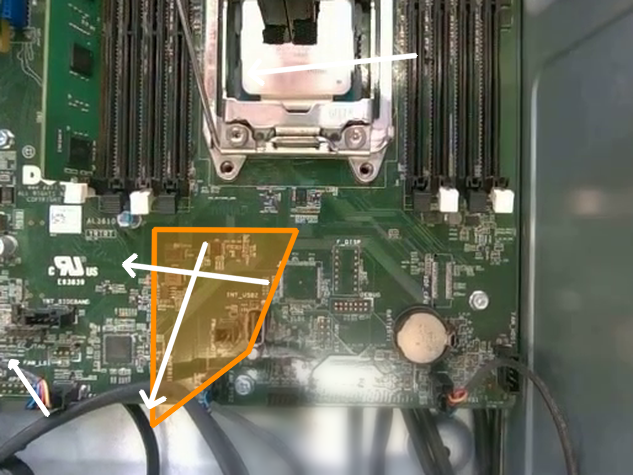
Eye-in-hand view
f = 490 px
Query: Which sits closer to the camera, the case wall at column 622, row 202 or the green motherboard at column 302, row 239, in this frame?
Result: the case wall
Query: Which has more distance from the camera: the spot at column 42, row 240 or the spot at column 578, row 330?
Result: the spot at column 42, row 240
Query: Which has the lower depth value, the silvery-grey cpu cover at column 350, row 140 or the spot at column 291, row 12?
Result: the spot at column 291, row 12
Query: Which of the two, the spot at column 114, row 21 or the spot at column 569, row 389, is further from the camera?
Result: the spot at column 114, row 21
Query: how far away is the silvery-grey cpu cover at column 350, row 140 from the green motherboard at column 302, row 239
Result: around 4.4 cm
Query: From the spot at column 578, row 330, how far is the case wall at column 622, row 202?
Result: around 4.6 cm
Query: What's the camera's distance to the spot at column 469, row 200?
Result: around 18.1 cm
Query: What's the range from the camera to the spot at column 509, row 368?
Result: around 19.1 cm
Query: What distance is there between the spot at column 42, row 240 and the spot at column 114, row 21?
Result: around 9.3 cm
